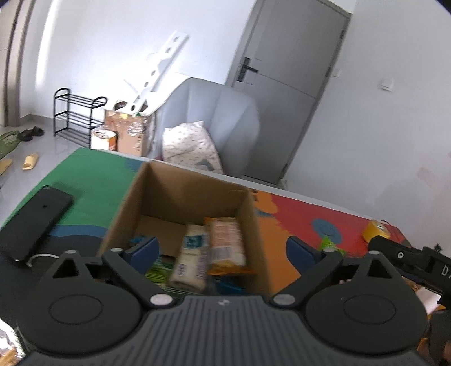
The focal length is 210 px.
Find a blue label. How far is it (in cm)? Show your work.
Pixel: (193, 241)
Opposite edges: (183, 242), (202, 242)
Span in the image = 202 - 183 = 19 px
Physical span ~ 2.5 cm
Distance = focal length * physical span / span in the image = 210 * 2.5 / 19 = 27.6 cm
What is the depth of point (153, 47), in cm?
144.6
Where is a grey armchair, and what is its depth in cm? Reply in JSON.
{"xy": [225, 118], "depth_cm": 98.3}
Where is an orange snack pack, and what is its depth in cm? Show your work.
Pixel: (225, 245)
Opposite edges: (210, 245), (242, 241)
Span in the image = sqrt((242 - 210)**2 + (245 - 241)**2) = 32 px
Physical span ~ 3.8 cm
Distance = focal length * physical span / span in the image = 210 * 3.8 / 32 = 24.9 cm
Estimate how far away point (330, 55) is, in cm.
146.1
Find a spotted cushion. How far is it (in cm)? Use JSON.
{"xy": [188, 146], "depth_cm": 89.9}
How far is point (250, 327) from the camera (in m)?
0.05
